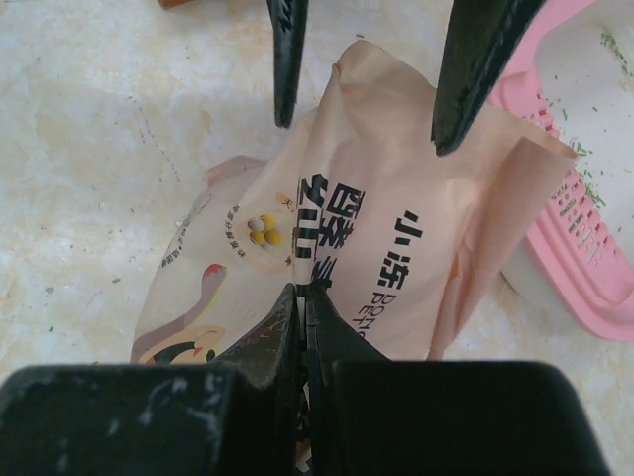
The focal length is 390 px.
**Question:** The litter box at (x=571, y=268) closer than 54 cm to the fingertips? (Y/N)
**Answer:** Y

